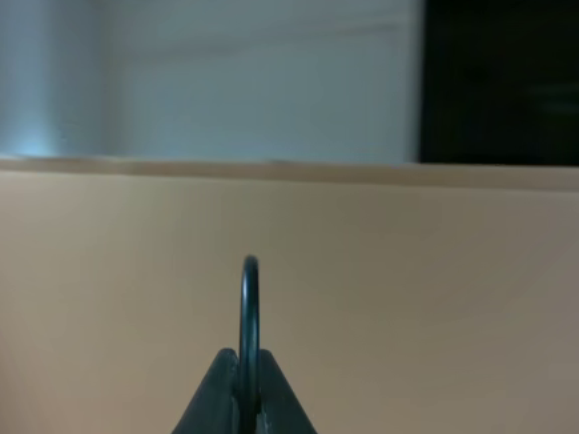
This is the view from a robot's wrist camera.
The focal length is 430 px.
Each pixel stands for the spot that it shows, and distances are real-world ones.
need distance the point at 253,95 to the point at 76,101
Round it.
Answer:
The distance is about 1.2 meters.
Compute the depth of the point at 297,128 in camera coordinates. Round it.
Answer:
I'd say 2.4 meters.
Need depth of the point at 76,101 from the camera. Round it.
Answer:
2.7 meters, roughly.
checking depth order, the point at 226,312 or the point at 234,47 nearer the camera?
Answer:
Going with the point at 226,312.
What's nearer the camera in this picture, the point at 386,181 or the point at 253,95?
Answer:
Looks like the point at 386,181.
